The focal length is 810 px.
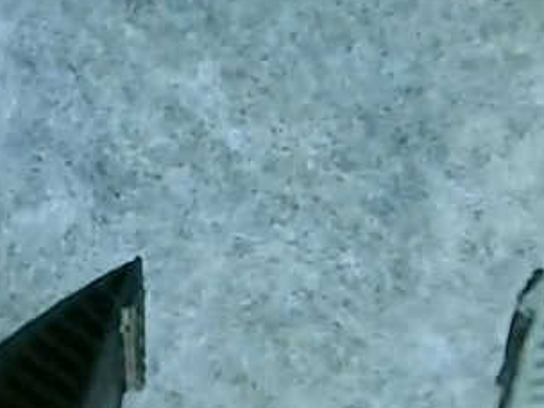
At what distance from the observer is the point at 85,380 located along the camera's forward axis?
103 mm

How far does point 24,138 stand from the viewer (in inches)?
5.03

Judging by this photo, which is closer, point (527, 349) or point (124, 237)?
point (527, 349)

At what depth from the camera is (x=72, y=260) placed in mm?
135

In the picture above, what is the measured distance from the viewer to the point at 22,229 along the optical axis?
0.132 meters

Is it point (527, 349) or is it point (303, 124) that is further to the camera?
point (303, 124)

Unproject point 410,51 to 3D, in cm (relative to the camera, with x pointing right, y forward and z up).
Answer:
(2.3, 13.5, 2.5)

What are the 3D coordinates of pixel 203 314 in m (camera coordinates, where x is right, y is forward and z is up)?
(-0.012, 0.142, -0.019)

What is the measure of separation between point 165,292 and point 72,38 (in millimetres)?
46

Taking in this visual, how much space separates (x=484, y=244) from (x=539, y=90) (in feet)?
0.092

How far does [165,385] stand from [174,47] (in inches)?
2.37

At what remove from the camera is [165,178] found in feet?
0.438

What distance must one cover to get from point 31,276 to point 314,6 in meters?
0.065

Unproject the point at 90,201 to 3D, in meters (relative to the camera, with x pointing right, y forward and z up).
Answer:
(-0.030, 0.133, 0.000)

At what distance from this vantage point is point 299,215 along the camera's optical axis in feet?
0.458

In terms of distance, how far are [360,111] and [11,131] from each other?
5.8 cm

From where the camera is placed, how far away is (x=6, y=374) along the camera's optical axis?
10.0cm

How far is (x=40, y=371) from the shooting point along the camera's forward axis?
0.336 ft

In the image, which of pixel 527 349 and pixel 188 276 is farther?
pixel 188 276

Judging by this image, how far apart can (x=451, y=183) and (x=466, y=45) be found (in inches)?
0.92

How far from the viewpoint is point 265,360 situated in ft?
0.480
